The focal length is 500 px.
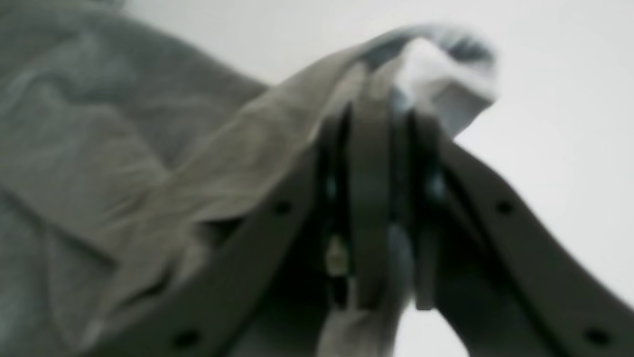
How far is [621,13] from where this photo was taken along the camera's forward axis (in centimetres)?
37.6

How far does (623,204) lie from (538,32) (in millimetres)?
161

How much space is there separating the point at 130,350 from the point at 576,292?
55mm

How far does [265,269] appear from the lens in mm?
72

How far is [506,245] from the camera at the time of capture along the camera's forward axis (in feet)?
0.234

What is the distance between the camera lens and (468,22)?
0.402 metres

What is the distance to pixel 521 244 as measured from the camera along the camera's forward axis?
71 millimetres

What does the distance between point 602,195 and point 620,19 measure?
16.7 cm

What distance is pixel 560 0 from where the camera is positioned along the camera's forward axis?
394mm

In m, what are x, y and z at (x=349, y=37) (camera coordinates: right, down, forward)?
(0.028, -0.119, 0.414)

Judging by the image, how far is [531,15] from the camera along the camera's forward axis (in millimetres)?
393

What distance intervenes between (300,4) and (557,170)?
0.263 m

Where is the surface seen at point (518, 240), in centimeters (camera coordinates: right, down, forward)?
(3.1, 1.0, 7.2)

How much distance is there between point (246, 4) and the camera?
456mm

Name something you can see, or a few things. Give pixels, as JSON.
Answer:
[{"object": "t-shirt", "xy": [86, 133]}]
